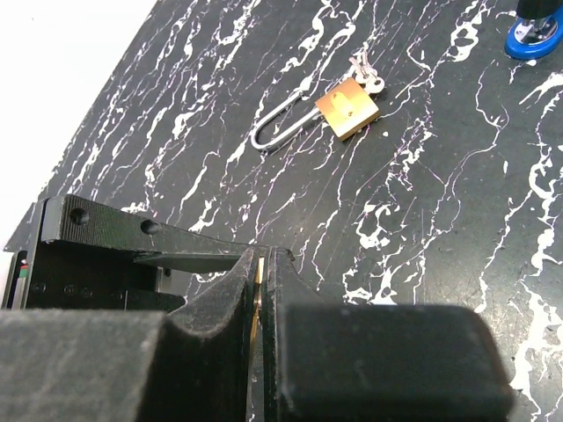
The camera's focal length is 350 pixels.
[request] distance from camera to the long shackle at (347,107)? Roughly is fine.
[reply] Approx. 33 centimetres
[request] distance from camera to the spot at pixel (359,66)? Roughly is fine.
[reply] Approx. 36 centimetres
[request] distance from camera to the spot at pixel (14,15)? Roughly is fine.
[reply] Approx. 52 centimetres
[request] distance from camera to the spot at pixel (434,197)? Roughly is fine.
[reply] Approx. 28 centimetres
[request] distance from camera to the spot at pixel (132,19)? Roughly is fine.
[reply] Approx. 64 centimetres
